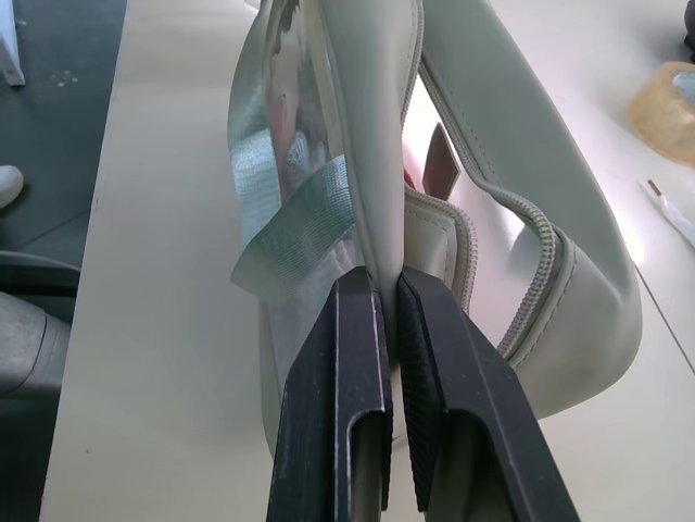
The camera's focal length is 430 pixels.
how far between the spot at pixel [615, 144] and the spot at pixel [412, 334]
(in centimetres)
about 43.7 centimetres
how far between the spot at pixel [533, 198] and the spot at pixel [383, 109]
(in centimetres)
about 4.6 centimetres
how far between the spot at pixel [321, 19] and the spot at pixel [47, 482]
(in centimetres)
about 22.4 centimetres
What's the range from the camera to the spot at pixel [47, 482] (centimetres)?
about 19.3 centimetres
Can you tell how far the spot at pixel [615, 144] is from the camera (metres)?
about 0.409 metres
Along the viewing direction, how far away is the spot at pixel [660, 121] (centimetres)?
about 40.2 centimetres
